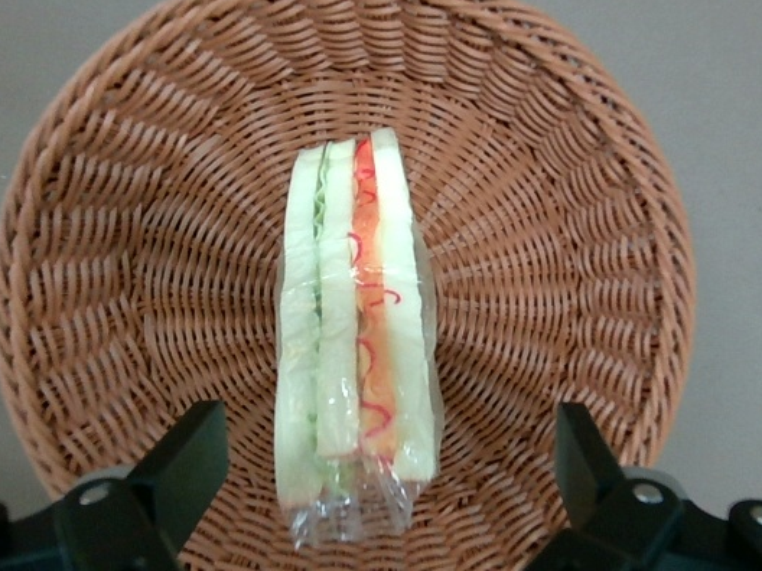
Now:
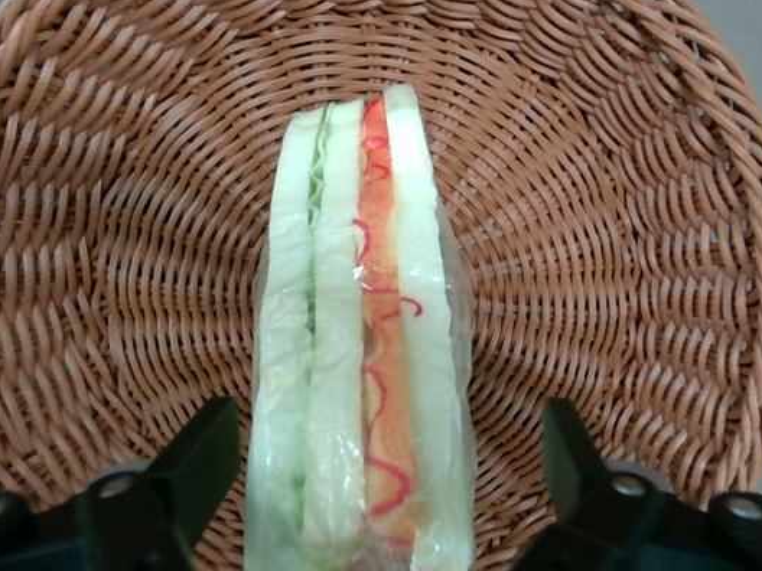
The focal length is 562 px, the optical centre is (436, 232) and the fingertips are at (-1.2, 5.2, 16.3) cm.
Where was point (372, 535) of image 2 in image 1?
[365, 451]
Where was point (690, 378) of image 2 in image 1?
[616, 359]
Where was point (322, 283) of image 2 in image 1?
[326, 280]
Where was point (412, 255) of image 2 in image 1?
[393, 259]
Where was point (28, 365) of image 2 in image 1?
[83, 353]
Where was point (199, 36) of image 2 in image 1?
[224, 89]
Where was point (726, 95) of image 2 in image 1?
[633, 139]
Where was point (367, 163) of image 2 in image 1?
[358, 190]
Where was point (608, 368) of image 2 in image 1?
[554, 354]
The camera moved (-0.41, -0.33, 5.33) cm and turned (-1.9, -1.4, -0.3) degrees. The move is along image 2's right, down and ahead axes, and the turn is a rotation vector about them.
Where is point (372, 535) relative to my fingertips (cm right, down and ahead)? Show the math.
Match in image 1: (365, 451)
Lens distortion: small
Corrected for the turn = (365, 451) rotated by (1.9, 1.4, 0.3) degrees = (379, 429)
Parallax in y = 429 − 535 = -106 px
Pixels from centre = 429 − 232 = 197 px
Depth = (focal length × move down − pixels from centre × move ahead) / parallax = (562 × (-0.33) − 197 × 5.33) / (-106) = (-185.46 − 1050.01) / (-106) = -1235.47 / (-106) = 11.7 cm
Right of the camera = (x − centre x) × depth / focal length = (372 − 436) × 11.7 / 562 = -1.3 cm
Down from the camera = (y − centre y) × depth / focal length = (535 − 232) × 11.7 / 562 = 6.3 cm
Offset = (right, down, depth) − fingertips = (-1.3, 6.3, 11.7) − (-1.2, 5.2, 16.3) = (-0.1, 1.1, -4.6) cm
Between the fingers? maybe
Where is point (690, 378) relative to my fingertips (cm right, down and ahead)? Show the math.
Match in image 1: (616, 359)
Lens distortion: small
Corrected for the turn = (616, 359) rotated by (1.9, 1.4, 0.3) degrees = (629, 341)
Parallax in x = 629 − 690 = -61 px
Pixels from centre = 629 − 436 = 193 px
Depth = (focal length × move right − pixels from centre × move ahead) / parallax = (562 × (-0.41) − 193 × 5.33) / (-61) = (-230.42 − 1028.69) / (-61) = -1259.11 / (-61) = 20.6 cm
Right of the camera = (x − centre x) × depth / focal length = (690 − 436) × 20.6 / 562 = 9.3 cm
Down from the camera = (y − centre y) × depth / focal length = (378 − 232) × 20.6 / 562 = 5.4 cm
Offset = (right, down, depth) − fingertips = (9.3, 5.4, 20.6) − (-1.2, 5.2, 16.3) = (10.5, 0.2, 4.3) cm
Between the fingers? no
